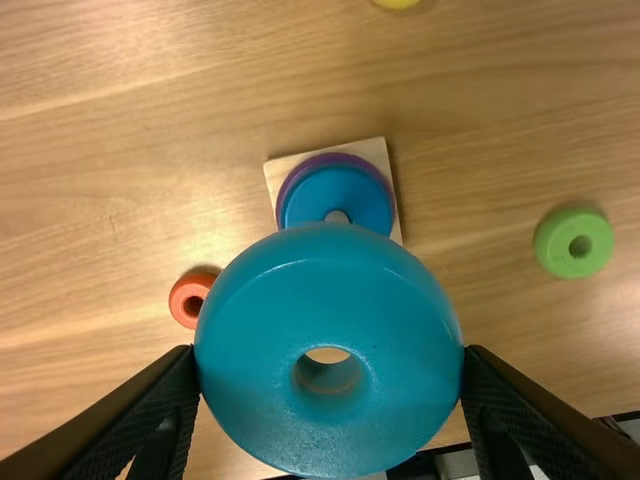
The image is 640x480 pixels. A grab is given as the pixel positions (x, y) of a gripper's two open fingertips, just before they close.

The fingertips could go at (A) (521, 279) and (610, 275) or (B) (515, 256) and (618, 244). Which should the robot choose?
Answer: B

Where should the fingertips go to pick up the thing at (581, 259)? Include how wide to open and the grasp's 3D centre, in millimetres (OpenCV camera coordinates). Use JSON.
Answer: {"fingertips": [[542, 283], [593, 195]], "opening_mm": 74, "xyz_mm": [185, 2, 293]}

